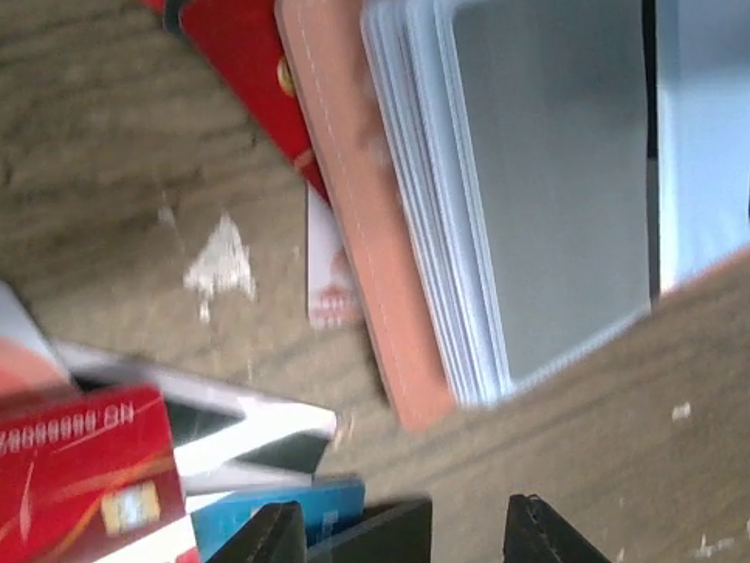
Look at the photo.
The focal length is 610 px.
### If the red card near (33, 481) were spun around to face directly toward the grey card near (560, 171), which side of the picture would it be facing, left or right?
right

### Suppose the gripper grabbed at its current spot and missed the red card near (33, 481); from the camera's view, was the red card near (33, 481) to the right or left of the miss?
left

